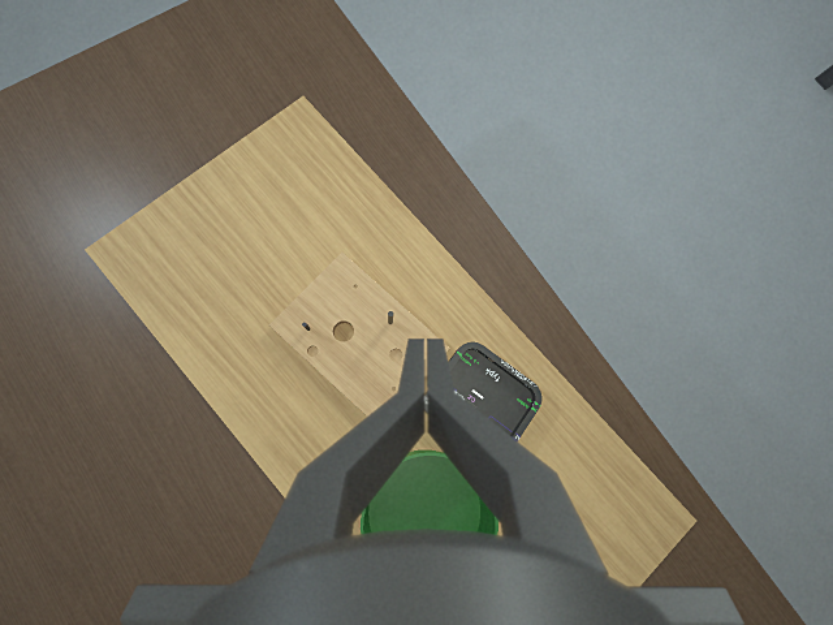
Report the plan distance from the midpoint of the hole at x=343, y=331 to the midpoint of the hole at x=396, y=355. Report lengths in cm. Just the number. 6
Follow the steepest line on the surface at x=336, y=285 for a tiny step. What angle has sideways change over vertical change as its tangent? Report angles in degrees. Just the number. 90
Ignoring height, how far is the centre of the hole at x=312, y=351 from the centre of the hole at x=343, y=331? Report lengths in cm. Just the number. 4
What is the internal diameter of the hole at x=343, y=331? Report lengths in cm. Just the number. 2
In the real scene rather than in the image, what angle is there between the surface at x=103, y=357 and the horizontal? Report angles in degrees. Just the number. 0
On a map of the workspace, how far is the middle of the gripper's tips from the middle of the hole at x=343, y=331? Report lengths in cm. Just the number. 9
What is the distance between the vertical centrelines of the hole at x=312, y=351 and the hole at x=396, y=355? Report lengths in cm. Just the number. 9
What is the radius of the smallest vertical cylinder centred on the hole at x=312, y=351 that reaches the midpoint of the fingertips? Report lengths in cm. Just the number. 10
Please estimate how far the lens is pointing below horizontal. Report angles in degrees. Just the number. 78
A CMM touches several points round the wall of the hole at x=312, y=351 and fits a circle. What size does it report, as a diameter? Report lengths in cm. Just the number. 1
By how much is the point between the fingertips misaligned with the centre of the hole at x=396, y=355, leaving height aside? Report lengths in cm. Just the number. 4
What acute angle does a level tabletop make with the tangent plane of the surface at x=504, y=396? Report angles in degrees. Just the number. 0
